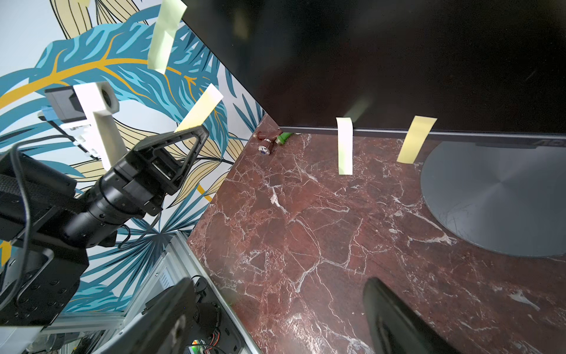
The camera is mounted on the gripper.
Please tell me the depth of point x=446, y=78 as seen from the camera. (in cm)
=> 15.8 centimeters
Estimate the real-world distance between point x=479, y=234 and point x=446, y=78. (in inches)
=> 10.2 inches
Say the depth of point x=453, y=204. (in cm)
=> 31.9 centimeters
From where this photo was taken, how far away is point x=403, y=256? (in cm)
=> 33.5 centimeters
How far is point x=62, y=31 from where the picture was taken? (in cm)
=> 38.3 centimeters
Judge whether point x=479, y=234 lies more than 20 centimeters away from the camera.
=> yes
